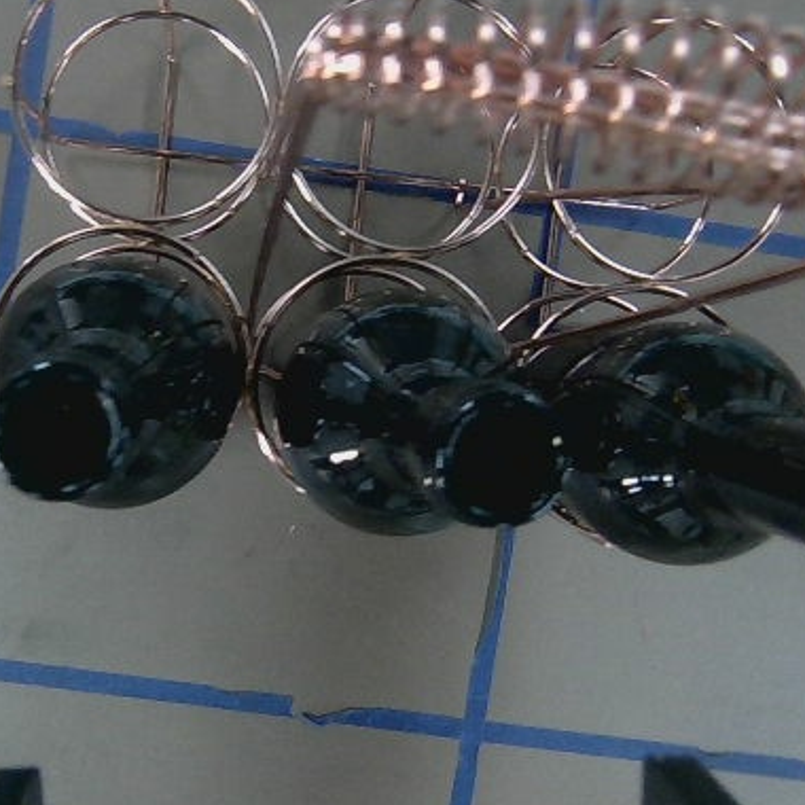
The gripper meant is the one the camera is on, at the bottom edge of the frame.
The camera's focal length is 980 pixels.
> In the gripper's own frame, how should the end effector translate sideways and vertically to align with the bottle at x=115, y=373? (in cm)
left 4.0 centimetres; up 6.5 centimetres
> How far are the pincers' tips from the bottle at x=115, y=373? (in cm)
8.2 centimetres
